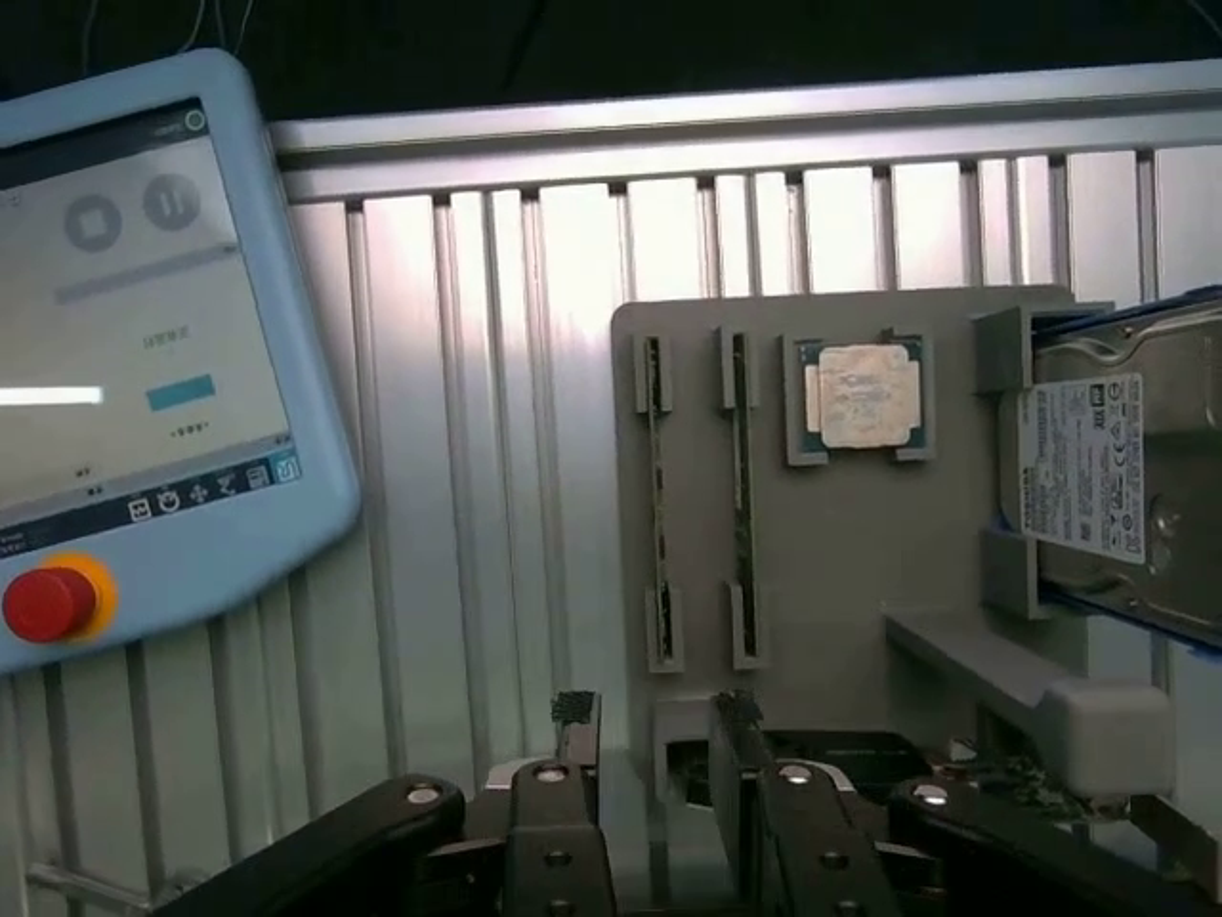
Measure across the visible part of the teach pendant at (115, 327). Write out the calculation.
Real span ≈ 22.5 cm
Edge pixels: (54, 89), (190, 620)
Span in pixels = √((190 − 54)² + (620 − 89)²) = 548 px
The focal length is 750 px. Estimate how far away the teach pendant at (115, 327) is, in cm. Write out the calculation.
Distance from the camera = focal length × real span ÷ span in pixels = 750 × 22.5 ÷ 548 = 30.8 cm
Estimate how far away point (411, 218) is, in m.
0.339
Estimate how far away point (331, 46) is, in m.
1.126
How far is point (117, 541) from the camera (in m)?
0.308
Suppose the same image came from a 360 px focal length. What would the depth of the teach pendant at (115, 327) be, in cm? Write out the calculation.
Distance from the camera = focal length × real span ÷ span in pixels = 360 × 22.5 ÷ 548 = 14.8 cm
